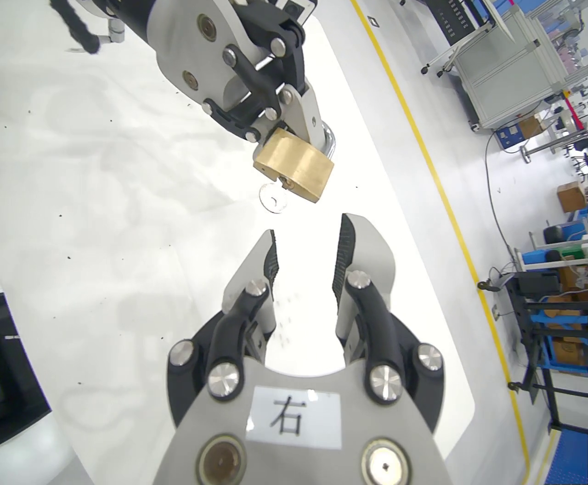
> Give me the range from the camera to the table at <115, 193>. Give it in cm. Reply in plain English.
The table at <115, 193> sits about 25.4 cm away.
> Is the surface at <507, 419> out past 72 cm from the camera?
Yes
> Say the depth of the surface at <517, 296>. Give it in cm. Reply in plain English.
The depth is 184.8 cm.
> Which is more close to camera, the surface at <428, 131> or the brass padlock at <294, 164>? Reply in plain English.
the brass padlock at <294, 164>
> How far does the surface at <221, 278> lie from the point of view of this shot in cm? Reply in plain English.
About 28.7 cm.
